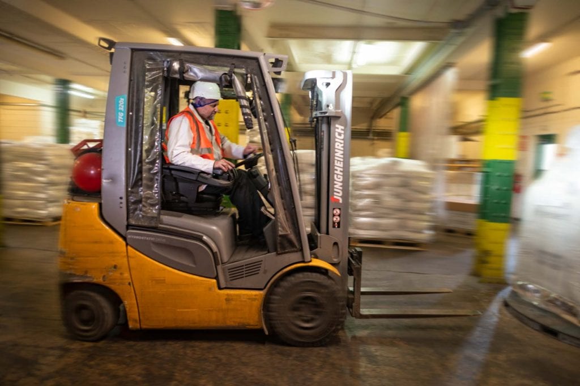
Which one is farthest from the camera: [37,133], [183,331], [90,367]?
[37,133]

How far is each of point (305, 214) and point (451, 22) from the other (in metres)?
4.31

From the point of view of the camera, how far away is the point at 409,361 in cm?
279

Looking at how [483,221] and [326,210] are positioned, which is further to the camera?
[483,221]

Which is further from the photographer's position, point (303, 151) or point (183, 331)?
point (303, 151)

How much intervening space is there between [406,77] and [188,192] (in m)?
8.94

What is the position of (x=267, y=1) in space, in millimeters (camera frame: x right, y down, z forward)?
(-297, -2482, 4633)

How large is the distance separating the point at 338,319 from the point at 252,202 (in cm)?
120

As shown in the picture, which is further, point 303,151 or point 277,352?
point 303,151

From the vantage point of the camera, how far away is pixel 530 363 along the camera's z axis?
285 centimetres

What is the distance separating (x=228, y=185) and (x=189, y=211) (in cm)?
40

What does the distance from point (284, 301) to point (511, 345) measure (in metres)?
2.08

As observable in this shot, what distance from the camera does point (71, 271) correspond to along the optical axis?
2.69 m

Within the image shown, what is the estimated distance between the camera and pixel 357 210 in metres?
6.63

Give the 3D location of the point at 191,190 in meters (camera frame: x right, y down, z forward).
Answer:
(-0.78, -0.02, 2.82)

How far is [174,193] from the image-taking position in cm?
284

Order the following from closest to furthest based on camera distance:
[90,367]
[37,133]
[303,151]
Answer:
[90,367]
[303,151]
[37,133]

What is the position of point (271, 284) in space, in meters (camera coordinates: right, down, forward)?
(-0.14, 0.71, 2.76)

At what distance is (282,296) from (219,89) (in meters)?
1.74

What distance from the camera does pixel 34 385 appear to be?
7.70 ft

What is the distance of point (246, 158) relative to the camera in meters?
3.43

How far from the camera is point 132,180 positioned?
2.63 metres

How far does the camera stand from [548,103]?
9484 millimetres
